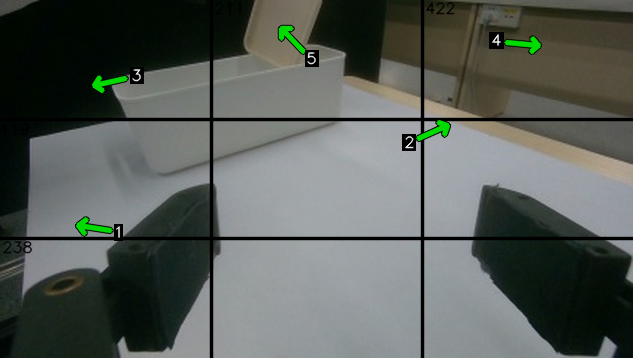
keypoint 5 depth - 39.9 cm.
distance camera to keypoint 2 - 45.2 cm.
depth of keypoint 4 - 137.5 cm.
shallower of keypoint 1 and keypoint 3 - Keypoint 1.
